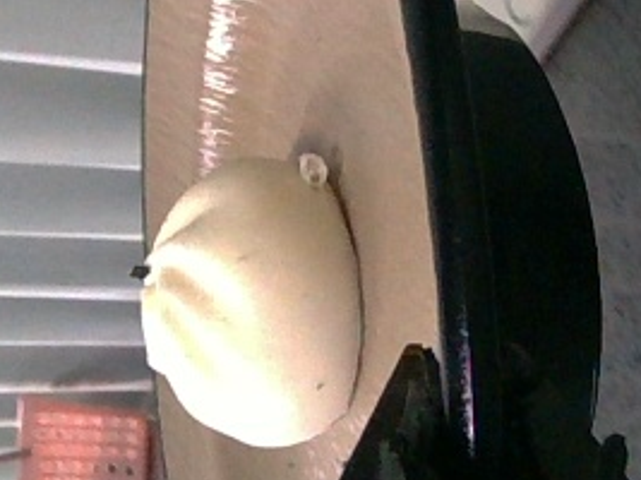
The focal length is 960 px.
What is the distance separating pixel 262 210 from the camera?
0.185 m

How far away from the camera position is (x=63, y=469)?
50.36 inches

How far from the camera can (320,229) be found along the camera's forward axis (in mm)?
184

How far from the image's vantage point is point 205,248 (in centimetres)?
18.3

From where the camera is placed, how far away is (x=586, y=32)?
11.03 inches

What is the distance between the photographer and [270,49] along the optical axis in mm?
215

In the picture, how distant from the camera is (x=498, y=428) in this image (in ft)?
0.267

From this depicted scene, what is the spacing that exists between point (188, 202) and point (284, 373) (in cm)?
4.0

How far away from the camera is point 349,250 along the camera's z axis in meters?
0.186

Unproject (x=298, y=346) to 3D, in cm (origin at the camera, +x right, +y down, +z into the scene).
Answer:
(-0.4, 1.9, 17.8)

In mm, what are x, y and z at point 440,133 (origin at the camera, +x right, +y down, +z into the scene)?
(10, -9, 83)

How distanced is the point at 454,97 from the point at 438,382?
26 millimetres

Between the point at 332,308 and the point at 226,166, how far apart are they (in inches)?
1.53

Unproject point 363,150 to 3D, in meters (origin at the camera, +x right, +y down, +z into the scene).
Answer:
(0.008, -0.017, 0.176)

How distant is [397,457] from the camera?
0.080 metres
